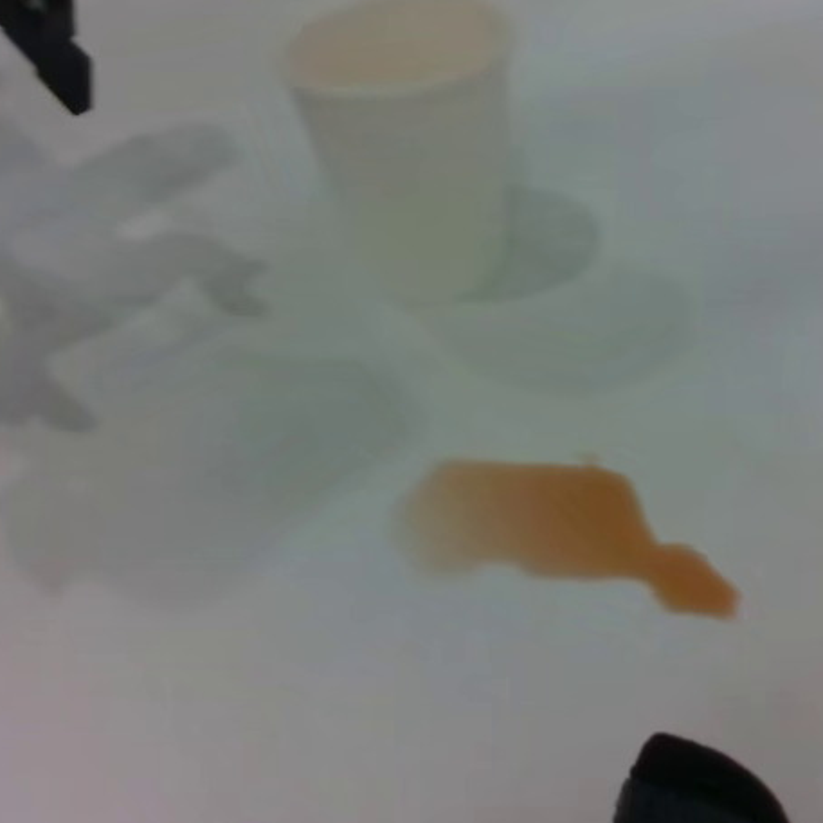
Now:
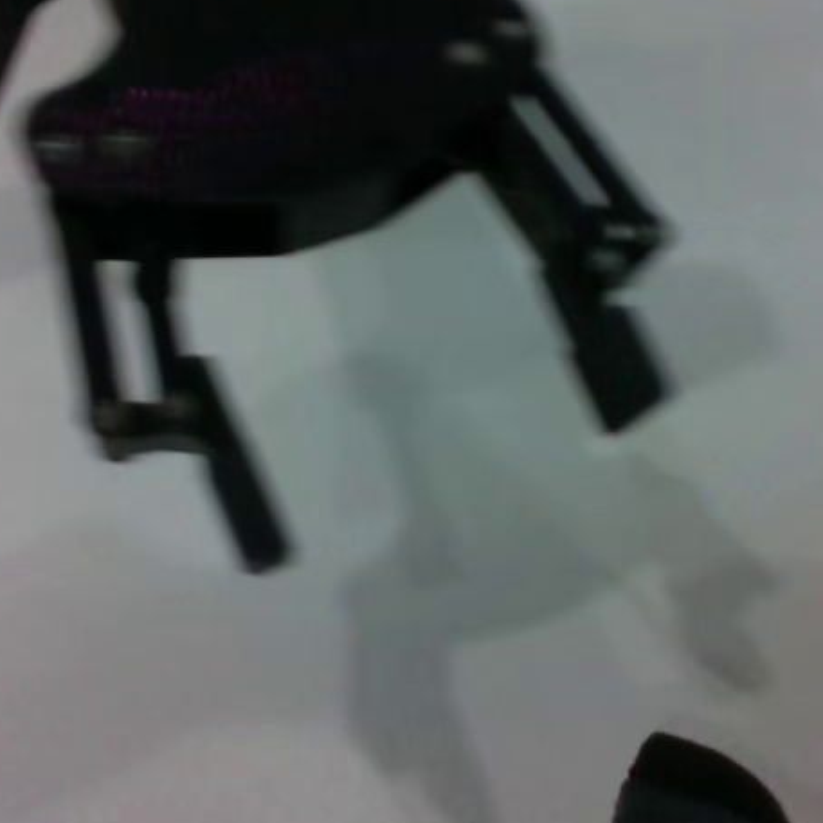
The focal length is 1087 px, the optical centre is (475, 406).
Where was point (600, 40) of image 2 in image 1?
[173, 7]
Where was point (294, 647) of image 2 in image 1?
out of view
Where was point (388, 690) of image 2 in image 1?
[61, 403]
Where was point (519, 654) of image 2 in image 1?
[154, 362]
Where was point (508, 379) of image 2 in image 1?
[127, 221]
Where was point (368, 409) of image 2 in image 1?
[19, 262]
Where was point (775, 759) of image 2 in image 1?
[330, 365]
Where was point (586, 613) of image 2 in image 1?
[199, 330]
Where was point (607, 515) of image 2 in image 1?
[209, 277]
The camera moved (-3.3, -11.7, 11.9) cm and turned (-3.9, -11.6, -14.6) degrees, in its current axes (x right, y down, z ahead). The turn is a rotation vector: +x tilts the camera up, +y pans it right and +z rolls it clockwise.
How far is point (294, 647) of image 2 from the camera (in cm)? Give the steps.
In image 1: out of view, so can't triangulate
Depth by eye ~ 26.8 cm
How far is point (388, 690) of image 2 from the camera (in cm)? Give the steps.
In image 1: (61, 403)
Lens distortion: small
With the camera's turn undone = (61, 403) rotated by (3.9, 11.6, 14.6) degrees = (317, 259)
Shift in y = 259 - 690 = -431 px
Pixels from centre = 259 - 406 = -147 px
Depth = (focal length * move down - pixels from centre * move ahead) / shift = (1087 * (-11.7) - (-147) * 11.9) / (-431) = (-12717.9 - (-1749.3)) / (-431) = -10968.6 / (-431) = 25.4 cm
